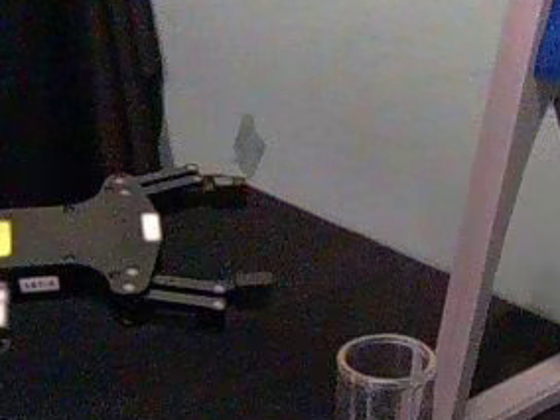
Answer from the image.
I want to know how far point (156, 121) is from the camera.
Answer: 104.1 centimeters
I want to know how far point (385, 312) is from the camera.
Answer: 57.9 centimeters
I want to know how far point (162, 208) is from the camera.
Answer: 42.8 centimeters
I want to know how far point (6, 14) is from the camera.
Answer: 95.6 centimeters
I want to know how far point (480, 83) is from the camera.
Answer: 56.7 centimeters
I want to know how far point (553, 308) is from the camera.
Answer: 55.2 centimeters
